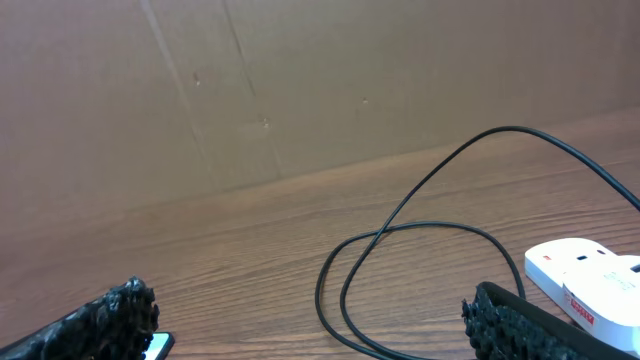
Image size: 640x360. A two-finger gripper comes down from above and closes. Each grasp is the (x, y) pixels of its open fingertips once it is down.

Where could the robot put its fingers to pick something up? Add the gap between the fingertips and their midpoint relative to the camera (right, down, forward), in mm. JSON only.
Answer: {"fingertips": [[306, 302], [330, 296]], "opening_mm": 26, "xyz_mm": [2, 128, 341]}

